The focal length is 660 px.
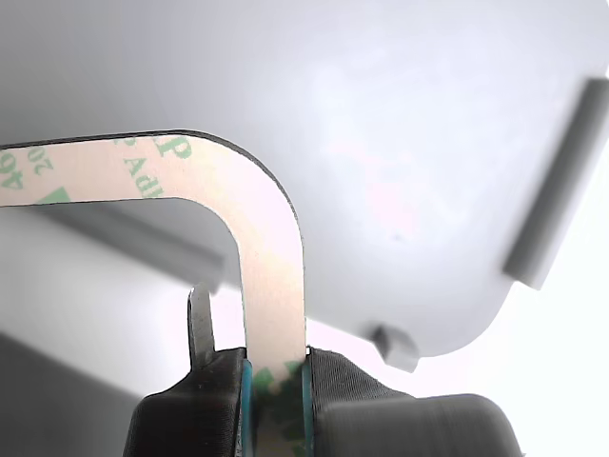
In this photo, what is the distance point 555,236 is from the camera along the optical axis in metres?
0.23

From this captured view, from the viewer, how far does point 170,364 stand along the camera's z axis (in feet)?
0.95

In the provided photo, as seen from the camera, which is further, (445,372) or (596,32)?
(445,372)

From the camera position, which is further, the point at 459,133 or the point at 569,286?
the point at 569,286

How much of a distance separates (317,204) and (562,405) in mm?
182

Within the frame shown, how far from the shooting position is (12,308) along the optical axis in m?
0.28

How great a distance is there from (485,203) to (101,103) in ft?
0.48

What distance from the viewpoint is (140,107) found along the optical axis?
222 millimetres

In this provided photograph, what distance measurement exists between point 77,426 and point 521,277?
0.22m

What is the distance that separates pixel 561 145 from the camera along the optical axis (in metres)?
0.23

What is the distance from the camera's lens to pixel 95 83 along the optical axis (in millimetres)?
219

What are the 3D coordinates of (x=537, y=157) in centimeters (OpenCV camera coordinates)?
(8.5, -3.3, 23.8)

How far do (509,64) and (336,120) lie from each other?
0.07 m

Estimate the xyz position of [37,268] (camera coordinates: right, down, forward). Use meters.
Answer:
(-0.126, 0.011, 0.273)

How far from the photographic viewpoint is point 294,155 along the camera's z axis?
231mm

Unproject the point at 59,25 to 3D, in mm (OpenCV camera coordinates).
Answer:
(-96, -82, 214)

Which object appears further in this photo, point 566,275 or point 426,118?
point 566,275

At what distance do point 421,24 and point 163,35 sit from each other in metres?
0.09

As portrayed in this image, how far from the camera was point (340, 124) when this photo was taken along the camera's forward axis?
0.23 meters

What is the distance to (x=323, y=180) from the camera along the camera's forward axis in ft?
0.77

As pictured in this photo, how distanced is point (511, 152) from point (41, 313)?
21.6 cm
